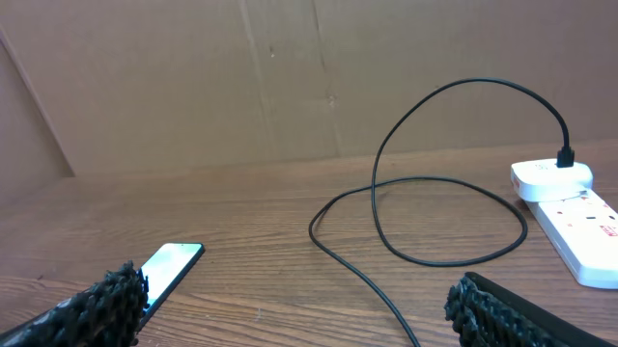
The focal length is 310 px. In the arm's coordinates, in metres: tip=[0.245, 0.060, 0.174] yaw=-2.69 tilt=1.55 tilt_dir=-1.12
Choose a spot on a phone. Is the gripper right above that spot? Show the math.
Phone: pixel (170, 263)
Where the gripper would land: below the picture
Gap right in the picture ≈ -0.228 m
Gap up in the picture ≈ 0.256 m
Picture right, in the arm's axes = (cos(yaw), sin(yaw)) = (cos(-2.69), sin(-2.69)) = (-0.900, -0.436)
Picture up, in the arm's axes = (-sin(yaw), cos(yaw)) = (0.436, -0.900)
Move = gap right · picture right + gap up · picture up = -0.228 · (-0.900, -0.436) + 0.256 · (0.436, -0.900) = (0.317, -0.131) m
Goal = tip + move = (0.245, 0.060) + (0.317, -0.131) = (0.562, -0.071) m
Distance to move = √(0.317² + (-0.131)²) = 0.343 m
Lined up (within 0.02 m)? 0.343 ≥ 0.02, so no
